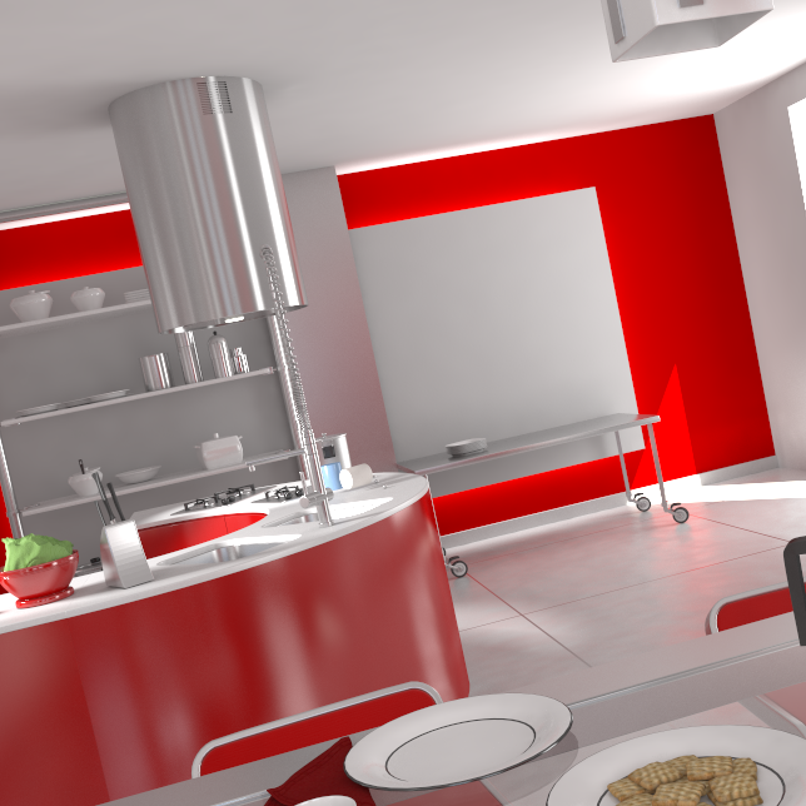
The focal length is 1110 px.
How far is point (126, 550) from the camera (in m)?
3.115
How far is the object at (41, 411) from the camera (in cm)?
627.3
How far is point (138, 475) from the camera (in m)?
6.557
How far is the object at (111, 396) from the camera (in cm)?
634.4
